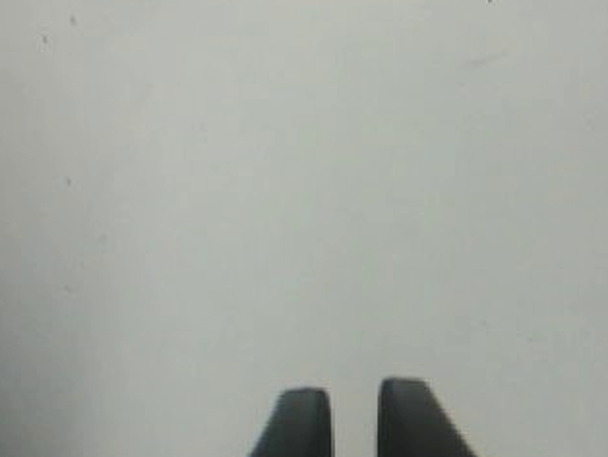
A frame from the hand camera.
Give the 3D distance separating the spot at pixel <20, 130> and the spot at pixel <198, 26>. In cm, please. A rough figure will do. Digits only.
8
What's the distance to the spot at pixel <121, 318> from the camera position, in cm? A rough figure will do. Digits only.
30
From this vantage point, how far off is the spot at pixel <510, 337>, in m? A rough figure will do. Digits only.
0.23
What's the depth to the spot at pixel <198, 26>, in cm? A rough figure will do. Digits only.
31
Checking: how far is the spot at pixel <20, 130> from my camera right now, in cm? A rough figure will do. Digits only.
34
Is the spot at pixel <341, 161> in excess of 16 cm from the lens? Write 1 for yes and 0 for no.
1
